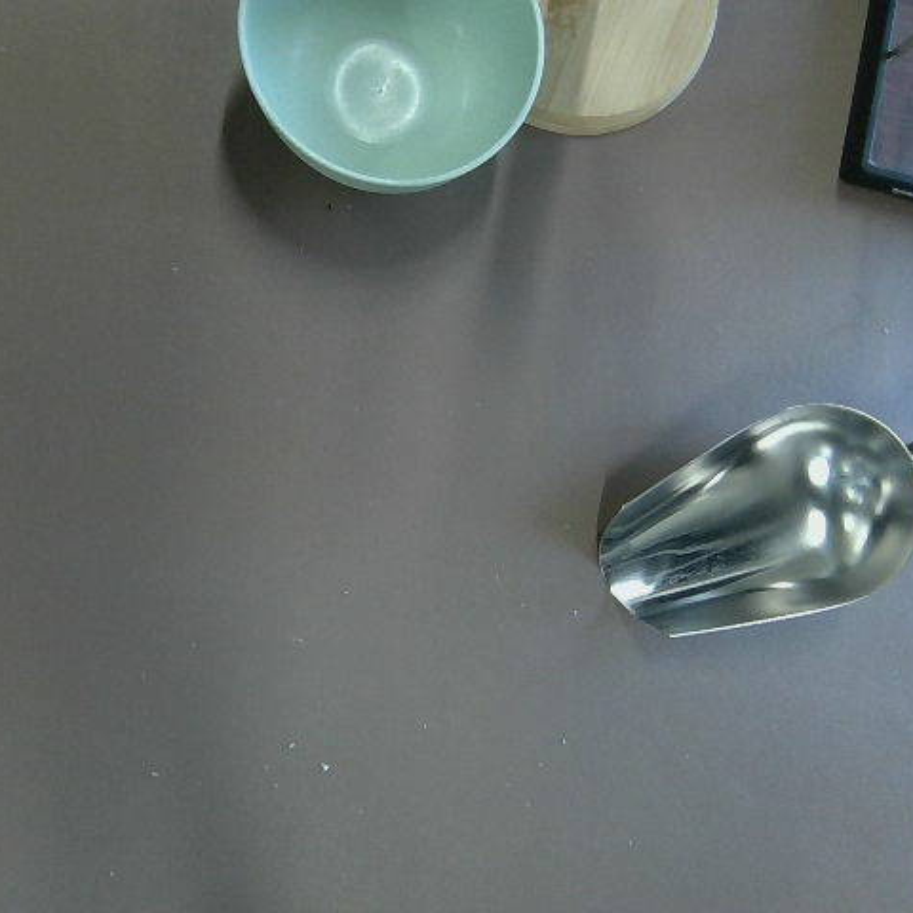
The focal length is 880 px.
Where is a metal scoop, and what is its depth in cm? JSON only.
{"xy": [792, 518], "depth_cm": 41.9}
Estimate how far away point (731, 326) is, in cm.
45.1
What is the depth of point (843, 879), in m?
0.444
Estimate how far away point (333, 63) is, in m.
0.420
